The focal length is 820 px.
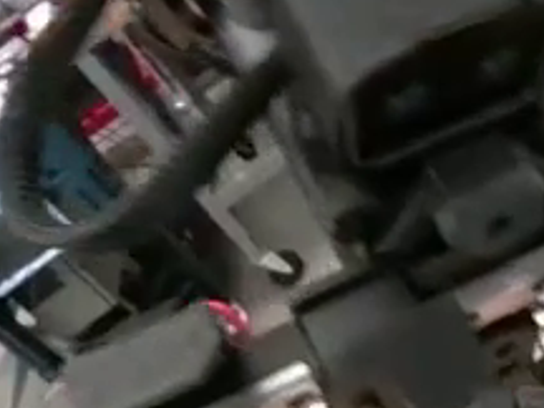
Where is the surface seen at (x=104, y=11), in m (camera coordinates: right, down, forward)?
(-0.037, -0.044, 0.204)

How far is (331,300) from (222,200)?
250.7 cm

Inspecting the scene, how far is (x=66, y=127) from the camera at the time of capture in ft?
7.942

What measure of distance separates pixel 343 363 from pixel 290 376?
23 millimetres

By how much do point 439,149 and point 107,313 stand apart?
2562 mm

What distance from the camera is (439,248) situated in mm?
171

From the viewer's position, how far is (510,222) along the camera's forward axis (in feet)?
0.535

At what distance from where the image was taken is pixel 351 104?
0.141 meters

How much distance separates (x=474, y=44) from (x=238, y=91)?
5.6 centimetres

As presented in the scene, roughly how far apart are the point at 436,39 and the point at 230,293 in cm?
254.9

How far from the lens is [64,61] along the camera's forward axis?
19.5 centimetres

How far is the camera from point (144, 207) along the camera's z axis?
0.175 metres

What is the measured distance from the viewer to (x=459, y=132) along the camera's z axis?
165mm

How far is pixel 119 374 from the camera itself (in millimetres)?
161

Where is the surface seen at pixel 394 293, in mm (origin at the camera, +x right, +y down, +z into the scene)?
(25, 18, 163)

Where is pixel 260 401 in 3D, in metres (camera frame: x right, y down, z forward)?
(-0.002, 0.042, 0.173)

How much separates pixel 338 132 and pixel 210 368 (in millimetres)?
51

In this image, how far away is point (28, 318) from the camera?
2.694 m
